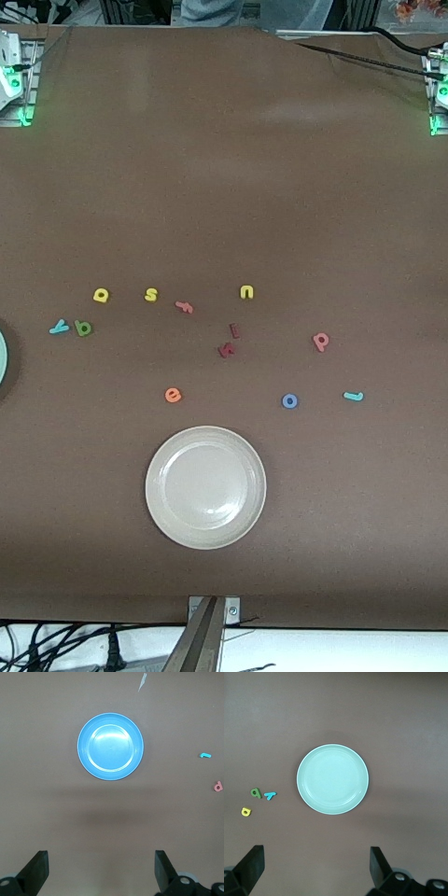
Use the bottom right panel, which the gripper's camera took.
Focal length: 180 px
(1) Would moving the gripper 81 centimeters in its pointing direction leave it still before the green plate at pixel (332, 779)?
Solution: No
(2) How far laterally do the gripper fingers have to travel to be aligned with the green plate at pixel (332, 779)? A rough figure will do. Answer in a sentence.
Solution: The TCP must translate sideways to align with the green plate at pixel (332, 779), by 2 centimeters right.
